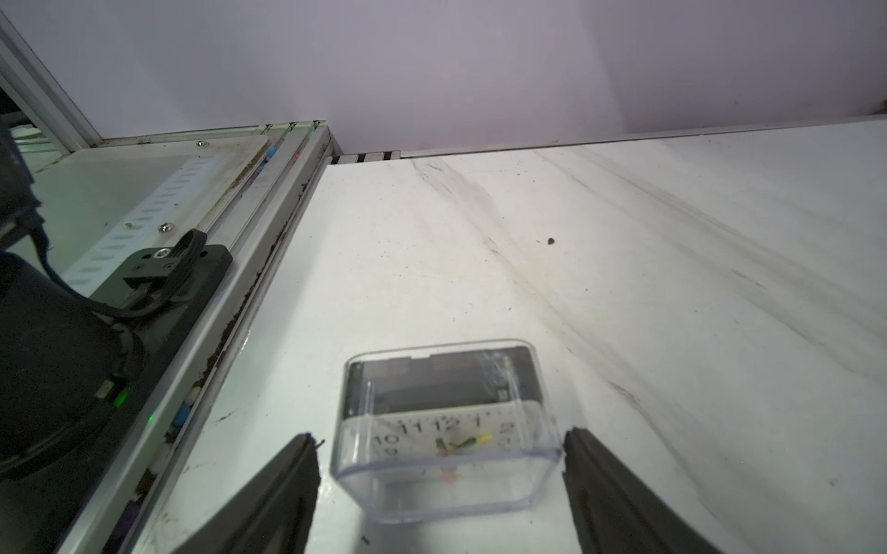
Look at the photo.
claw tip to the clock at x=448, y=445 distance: 1.4 centimetres
